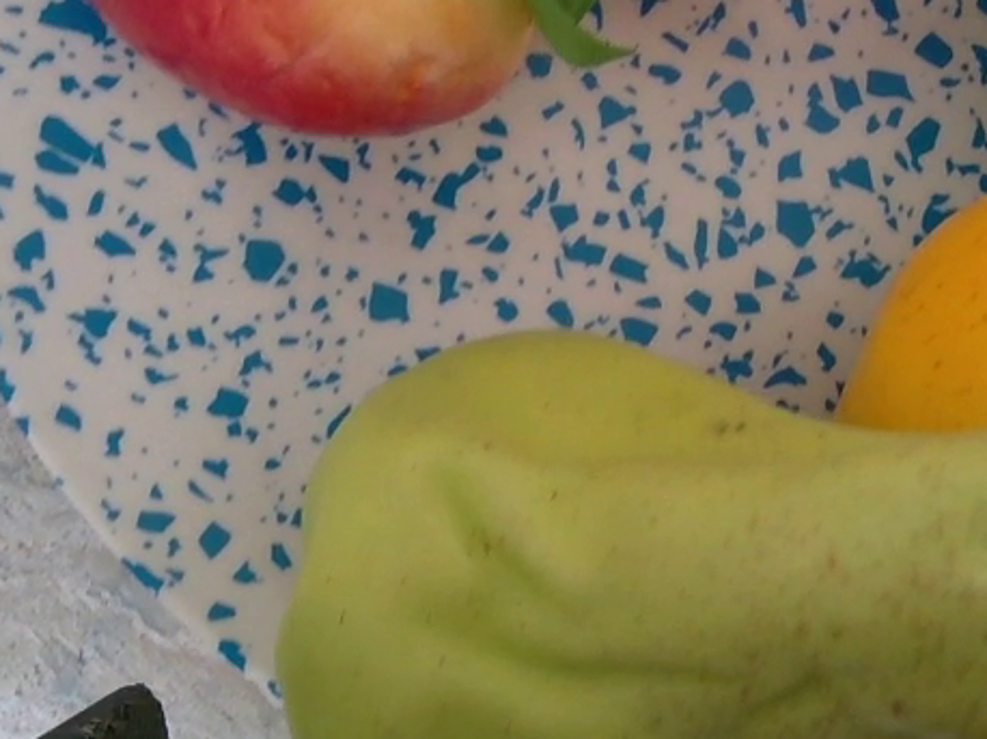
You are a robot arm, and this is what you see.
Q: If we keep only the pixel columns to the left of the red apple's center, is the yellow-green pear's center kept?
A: no
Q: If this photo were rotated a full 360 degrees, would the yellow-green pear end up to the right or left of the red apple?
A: right
